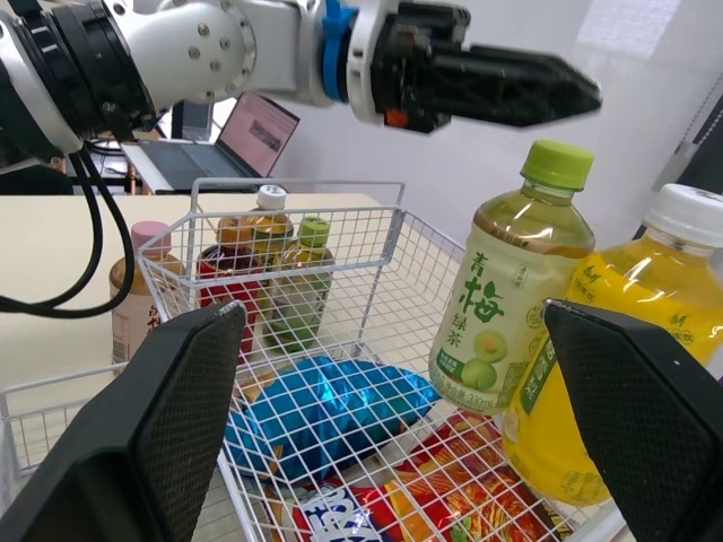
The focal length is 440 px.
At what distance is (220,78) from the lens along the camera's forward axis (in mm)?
233

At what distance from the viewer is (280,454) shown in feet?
0.970

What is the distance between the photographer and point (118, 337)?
1.215 feet

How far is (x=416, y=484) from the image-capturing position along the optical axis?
0.289 meters

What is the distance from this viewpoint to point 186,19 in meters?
0.212

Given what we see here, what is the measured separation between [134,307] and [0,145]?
173mm

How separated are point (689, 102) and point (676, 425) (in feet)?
2.451

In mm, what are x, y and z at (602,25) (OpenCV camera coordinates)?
(382, -397, 693)

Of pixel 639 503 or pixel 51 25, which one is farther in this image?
pixel 51 25

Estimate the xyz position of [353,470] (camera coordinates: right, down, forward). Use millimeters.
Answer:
(-8, 147, 330)

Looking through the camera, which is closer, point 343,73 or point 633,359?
point 633,359

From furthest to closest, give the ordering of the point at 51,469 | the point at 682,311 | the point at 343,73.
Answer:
the point at 343,73, the point at 682,311, the point at 51,469

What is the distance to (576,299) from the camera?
20.3 centimetres

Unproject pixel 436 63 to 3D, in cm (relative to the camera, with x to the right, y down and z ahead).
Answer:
(3.6, -10.3, 21.5)

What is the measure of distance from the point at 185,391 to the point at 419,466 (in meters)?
0.282

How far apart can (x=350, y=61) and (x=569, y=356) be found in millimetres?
190

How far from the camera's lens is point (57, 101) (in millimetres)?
204

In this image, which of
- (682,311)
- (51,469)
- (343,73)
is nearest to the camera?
(51,469)

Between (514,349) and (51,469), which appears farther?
(514,349)

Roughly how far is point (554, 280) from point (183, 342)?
195 millimetres

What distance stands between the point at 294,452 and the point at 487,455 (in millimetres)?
135

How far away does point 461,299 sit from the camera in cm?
25.2

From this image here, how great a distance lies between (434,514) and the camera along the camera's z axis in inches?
10.50
